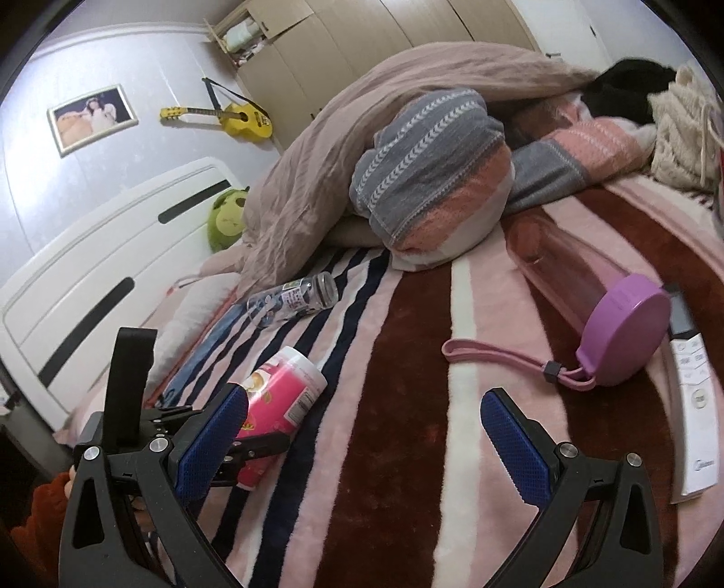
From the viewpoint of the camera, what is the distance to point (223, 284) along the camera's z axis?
2.263ft

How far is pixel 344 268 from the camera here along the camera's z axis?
1.721ft

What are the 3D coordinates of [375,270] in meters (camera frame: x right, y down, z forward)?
(0.023, -0.061, 0.440)

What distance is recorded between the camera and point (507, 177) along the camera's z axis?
281mm

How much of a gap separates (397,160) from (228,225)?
1003 millimetres

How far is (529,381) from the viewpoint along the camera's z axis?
0.16 meters

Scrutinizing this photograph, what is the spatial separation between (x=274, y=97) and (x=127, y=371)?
90.31 inches

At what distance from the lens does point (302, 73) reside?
1456 millimetres

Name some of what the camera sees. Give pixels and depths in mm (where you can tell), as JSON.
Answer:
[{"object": "striped blanket", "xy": [408, 451], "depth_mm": 165}, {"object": "white remote", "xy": [692, 407]}, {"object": "purple lid", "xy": [625, 334]}, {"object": "cup", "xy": [280, 393], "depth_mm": 213}]

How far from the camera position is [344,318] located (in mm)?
358

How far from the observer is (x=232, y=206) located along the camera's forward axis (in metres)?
1.13

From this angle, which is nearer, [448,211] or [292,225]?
[448,211]

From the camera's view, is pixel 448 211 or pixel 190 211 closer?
pixel 448 211

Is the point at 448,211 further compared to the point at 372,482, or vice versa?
the point at 448,211

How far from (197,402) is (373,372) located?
0.994 ft

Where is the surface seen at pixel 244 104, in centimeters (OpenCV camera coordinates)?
(-87.0, -152.1, 152.2)

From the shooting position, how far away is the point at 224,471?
0.450 feet

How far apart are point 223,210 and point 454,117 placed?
3.733 feet
